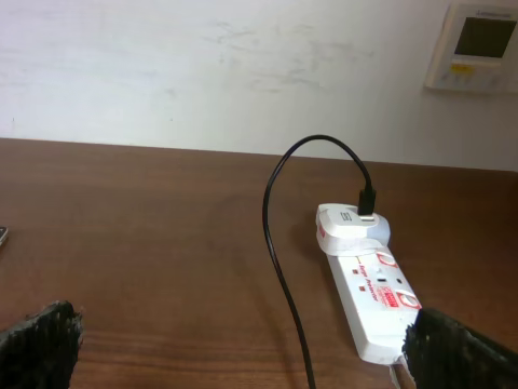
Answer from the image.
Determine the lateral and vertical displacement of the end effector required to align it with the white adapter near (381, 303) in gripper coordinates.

11.4 centimeters to the right; 13.9 centimeters down

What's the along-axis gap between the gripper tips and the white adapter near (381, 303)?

about 16.3 centimeters

